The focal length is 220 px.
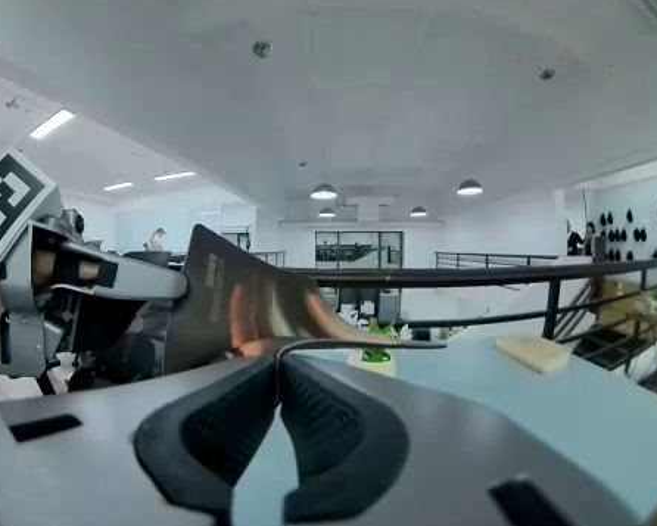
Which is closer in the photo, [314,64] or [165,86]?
[165,86]

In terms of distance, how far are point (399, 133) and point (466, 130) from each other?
1249 mm

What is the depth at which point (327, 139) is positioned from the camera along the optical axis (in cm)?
376.7

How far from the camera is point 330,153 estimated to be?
4.250 m

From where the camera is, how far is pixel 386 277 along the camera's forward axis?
0.862m

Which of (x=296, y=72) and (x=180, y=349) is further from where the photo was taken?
(x=296, y=72)

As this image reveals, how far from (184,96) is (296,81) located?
1506 mm

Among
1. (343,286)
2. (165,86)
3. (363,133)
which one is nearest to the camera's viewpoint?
(343,286)

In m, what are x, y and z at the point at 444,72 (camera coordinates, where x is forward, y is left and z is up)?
(2.270, -1.682, 2.453)

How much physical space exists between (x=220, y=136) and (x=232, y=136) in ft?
0.952

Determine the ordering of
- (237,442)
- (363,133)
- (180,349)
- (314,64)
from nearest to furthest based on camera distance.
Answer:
(237,442) → (180,349) → (314,64) → (363,133)

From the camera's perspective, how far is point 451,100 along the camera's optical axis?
9.107 feet

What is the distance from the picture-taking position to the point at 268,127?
3246 millimetres

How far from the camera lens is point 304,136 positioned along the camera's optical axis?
360.3cm

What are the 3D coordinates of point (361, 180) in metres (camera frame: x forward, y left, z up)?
(5.575, -0.910, 2.128)

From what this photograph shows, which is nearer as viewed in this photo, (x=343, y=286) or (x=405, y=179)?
(x=343, y=286)

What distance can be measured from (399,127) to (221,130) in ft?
9.819

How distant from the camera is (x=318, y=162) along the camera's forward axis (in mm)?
4565

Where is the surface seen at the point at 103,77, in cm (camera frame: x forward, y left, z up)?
(74.1, 155.6, 136.6)

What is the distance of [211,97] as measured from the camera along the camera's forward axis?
1.997 meters

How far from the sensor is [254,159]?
3514 millimetres

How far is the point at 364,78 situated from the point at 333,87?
1.446 feet

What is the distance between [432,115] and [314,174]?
2.858m
